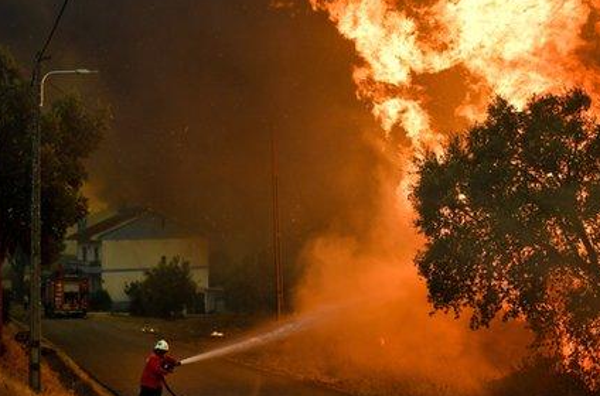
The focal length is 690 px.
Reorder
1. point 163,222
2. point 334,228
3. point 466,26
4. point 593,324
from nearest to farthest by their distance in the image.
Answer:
1. point 593,324
2. point 466,26
3. point 334,228
4. point 163,222

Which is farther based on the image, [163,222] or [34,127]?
[163,222]

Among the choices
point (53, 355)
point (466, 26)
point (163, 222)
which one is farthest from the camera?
point (163, 222)

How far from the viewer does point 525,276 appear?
1724 cm

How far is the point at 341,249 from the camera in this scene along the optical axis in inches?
1519

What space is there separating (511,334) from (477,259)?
1000 cm

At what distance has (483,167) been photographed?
702 inches

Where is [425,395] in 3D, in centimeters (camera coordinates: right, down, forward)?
(327, 513, 1798)

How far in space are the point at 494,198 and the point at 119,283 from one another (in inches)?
2207

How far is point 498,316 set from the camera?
26964 mm

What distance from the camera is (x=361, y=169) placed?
44250mm

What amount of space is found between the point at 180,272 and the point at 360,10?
108 ft

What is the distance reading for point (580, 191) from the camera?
56.1ft

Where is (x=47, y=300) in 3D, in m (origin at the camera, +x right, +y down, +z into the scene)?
(-20.42, 8.28, 57.30)

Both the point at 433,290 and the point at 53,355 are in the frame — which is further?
the point at 53,355

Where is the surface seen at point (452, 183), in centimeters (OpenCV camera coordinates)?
(414, -40, 1853)

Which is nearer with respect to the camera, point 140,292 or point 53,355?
point 53,355

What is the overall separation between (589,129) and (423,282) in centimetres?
1508

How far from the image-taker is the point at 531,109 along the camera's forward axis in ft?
58.9

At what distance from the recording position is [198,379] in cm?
2299

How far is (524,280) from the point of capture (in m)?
17.3

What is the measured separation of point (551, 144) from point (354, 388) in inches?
351

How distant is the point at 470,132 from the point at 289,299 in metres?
26.4
